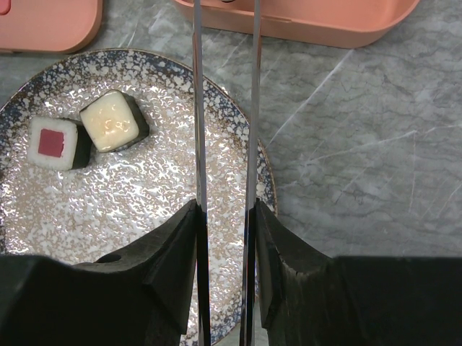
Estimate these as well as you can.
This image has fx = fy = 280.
**Question:** Do you know how wide the food @ (114, 122) is (cm)? Spell it out.
**Answer:** four centimetres

**Question:** Do you think the speckled plate @ (73, 216) or the food @ (114, 122) is closer to the camera?
**Answer:** the food

